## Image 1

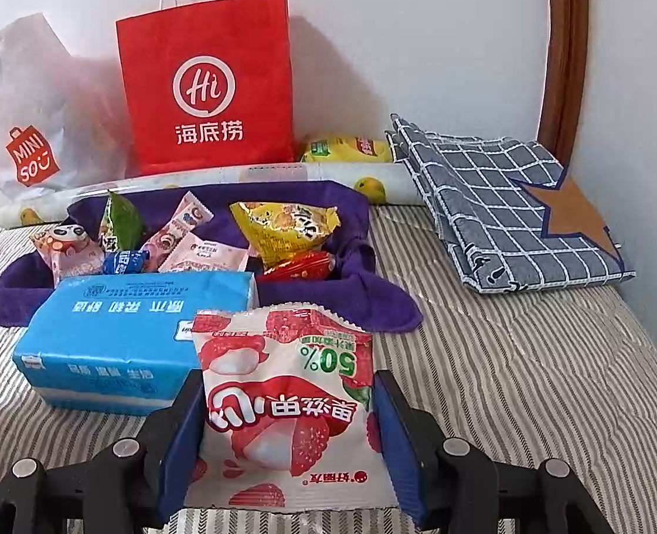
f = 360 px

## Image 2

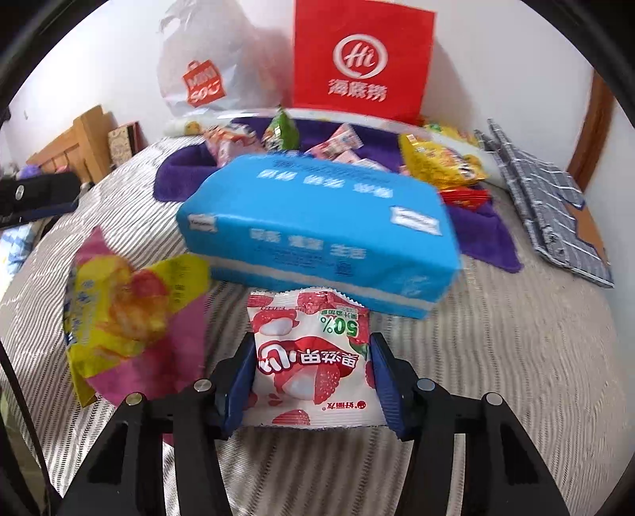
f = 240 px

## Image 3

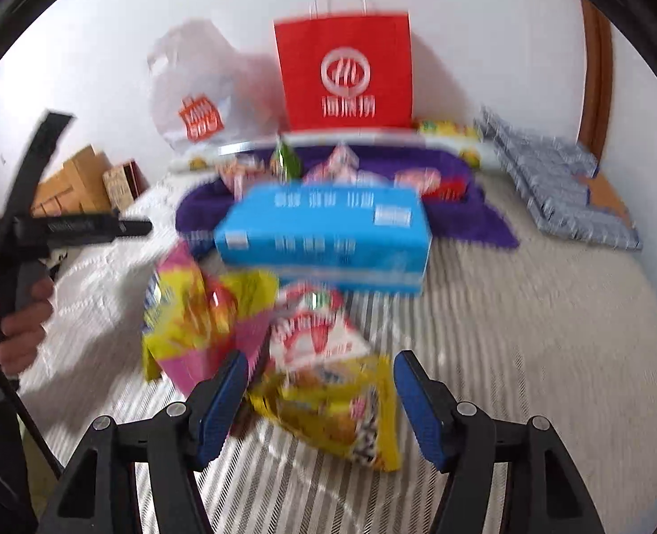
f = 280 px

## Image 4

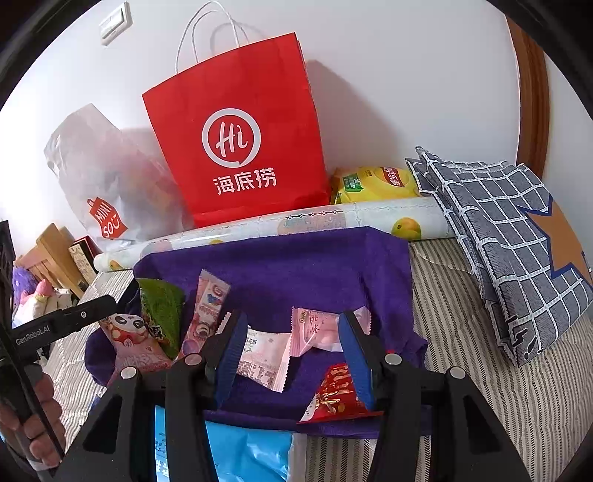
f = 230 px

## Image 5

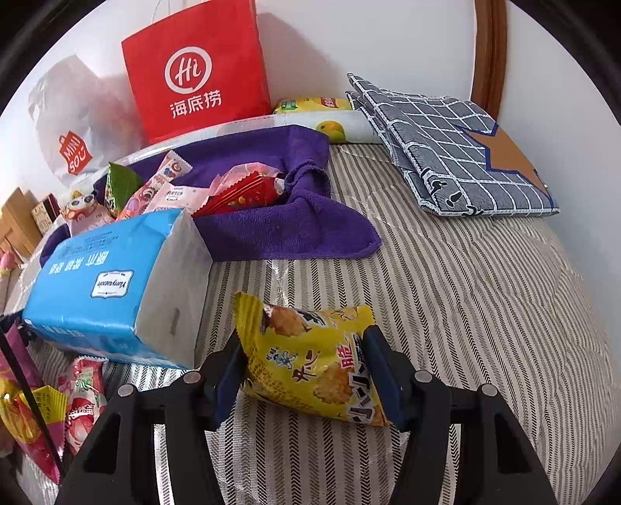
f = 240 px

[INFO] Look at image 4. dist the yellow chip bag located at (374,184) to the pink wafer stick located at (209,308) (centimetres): 27.7
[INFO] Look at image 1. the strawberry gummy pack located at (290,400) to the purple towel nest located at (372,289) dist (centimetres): 17.1
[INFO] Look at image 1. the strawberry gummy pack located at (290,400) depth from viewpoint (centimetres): 10.0
